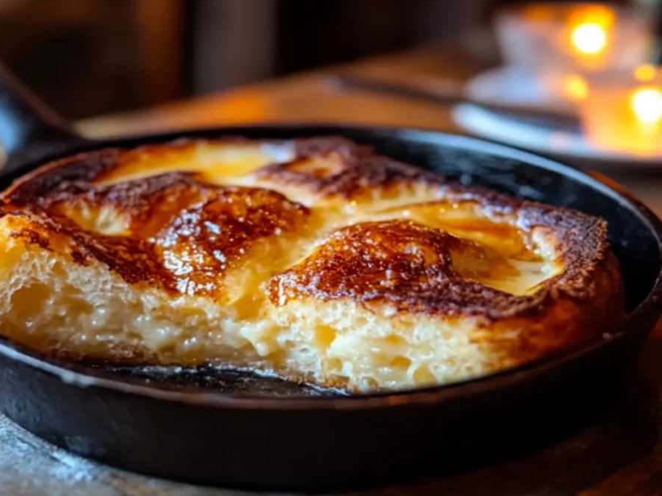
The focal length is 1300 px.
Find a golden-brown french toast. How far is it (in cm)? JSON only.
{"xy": [285, 265], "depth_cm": 38.3}
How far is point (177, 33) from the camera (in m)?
0.994
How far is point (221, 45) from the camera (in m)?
1.002
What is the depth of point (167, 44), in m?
0.983
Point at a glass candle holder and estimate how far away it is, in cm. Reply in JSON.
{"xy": [572, 41], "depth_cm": 72.5}
